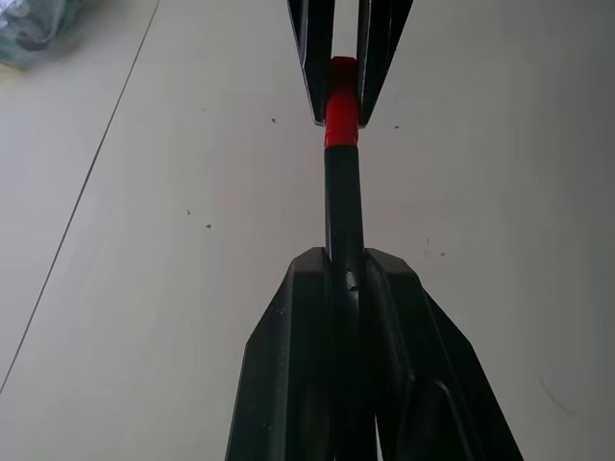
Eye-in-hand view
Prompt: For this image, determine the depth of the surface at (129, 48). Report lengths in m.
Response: 0.334 m.

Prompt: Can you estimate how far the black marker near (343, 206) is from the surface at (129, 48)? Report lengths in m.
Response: 0.333 m.

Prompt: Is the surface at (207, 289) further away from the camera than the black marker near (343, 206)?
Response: Yes.

